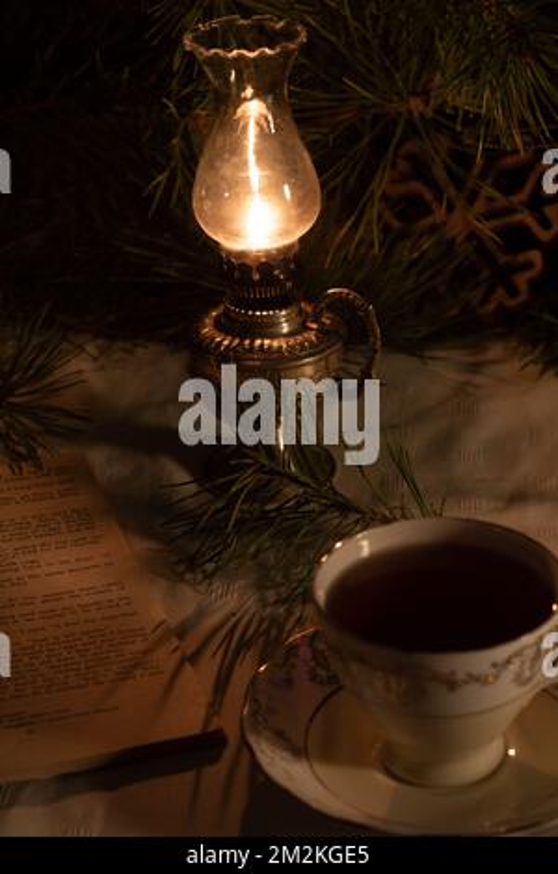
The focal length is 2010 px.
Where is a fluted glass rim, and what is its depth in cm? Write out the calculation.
Location: (242, 23)
Edge pixels: (183, 39), (305, 34)
Size in the image = √((305 − 183)² + (39 − 34)²) = 122 px
Actual size ≈ 6.1 cm
Distance = focal length × actual size / size in the image = 2010 × 6.1 / 122 = 100.5 cm
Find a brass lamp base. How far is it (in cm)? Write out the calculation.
Location: (276, 324)
Edge pixels: (203, 317), (378, 333)
Size in the image = √((378 − 203)² + (333 − 317)²) = 176 px
Actual size ≈ 8.6 cm
Distance = focal length × actual size / size in the image = 2010 × 8.6 / 176 = 98.2 cm
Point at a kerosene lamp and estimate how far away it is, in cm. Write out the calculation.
Location: (263, 212)
Edge pixels: (233, 15), (281, 376)
Size in the image = √((281 − 233)² + (376 − 15)²) = 364 px
Actual size ≈ 17.9 cm
Distance = focal length × actual size / size in the image = 2010 × 17.9 / 364 = 98.8 cm
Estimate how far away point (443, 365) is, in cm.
113.1
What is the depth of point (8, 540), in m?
0.98
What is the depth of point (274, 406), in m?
1.01
